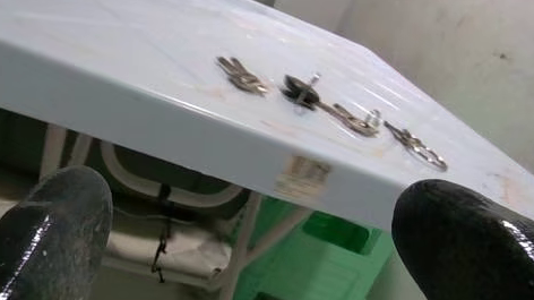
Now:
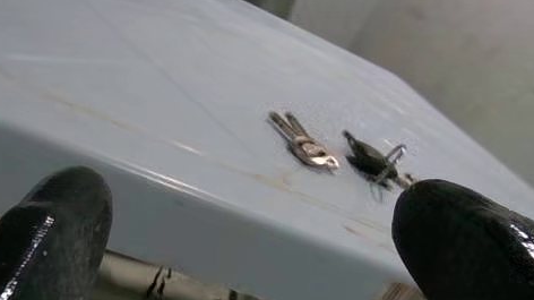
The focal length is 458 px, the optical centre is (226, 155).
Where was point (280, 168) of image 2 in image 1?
[218, 88]
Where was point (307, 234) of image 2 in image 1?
[227, 120]
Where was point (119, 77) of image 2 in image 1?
[97, 30]
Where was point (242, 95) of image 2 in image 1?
[199, 48]
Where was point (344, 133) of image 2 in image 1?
[285, 76]
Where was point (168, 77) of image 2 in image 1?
[137, 33]
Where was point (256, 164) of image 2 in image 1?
[198, 84]
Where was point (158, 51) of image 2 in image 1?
[132, 17]
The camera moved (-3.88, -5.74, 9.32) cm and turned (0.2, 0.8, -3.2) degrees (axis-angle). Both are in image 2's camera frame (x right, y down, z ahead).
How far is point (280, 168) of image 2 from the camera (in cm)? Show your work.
Same point in image 1: (218, 88)
Lens distortion: small
Without the rotation = (218, 88) rotated by (-0.2, -0.8, 3.2) degrees = (215, 89)
Shift in y = 89 − 168 = -79 px
Pixels from centre = 89 − 155 = -66 px
Depth = (focal length × move down − pixels from centre × move ahead) / shift = (458 × (-5.74) − (-66) × 9.32) / (-79) = (-2628.92 − (-615.12)) / (-79) = -2013.8 / (-79) = 25.5 cm
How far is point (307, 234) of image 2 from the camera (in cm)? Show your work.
Same point in image 1: (227, 120)
Lens distortion: small
Without the rotation = (227, 120) rotated by (-0.2, -0.8, 3.2) degrees = (223, 122)
Shift in y = 122 − 234 = -112 px
Pixels from centre = 122 − 155 = -33 px
Depth = (focal length × move down − pixels from centre × move ahead) / shift = (458 × (-5.74) − (-33) × 9.32) / (-112) = (-2628.92 − (-307.56)) / (-112) = -2321.36 / (-112) = 20.7 cm
